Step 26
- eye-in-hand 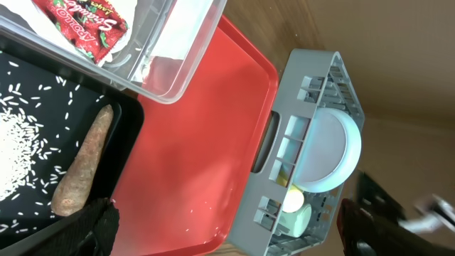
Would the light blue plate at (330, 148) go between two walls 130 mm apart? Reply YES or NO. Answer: YES
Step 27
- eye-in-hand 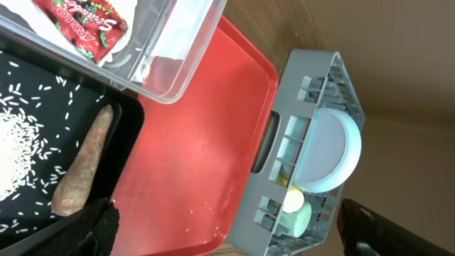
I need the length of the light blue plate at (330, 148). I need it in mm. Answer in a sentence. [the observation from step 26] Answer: I'd guess 162 mm.
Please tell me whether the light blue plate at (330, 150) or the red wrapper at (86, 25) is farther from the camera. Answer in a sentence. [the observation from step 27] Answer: The light blue plate is further.
